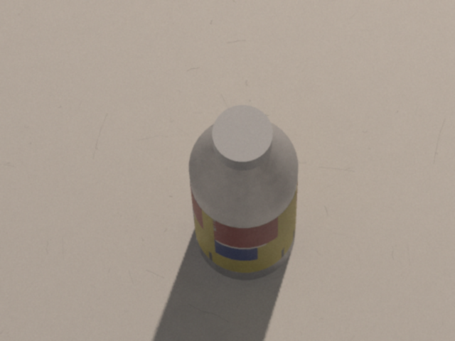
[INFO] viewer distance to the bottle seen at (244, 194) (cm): 102.4
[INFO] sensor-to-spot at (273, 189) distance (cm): 102.9
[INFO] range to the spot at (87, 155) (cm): 116.9
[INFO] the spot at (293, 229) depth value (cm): 111.5
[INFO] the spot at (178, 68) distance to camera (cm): 118.6
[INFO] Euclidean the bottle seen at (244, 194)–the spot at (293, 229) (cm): 9.7
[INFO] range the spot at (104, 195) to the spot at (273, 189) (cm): 16.1
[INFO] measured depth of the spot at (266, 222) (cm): 105.1
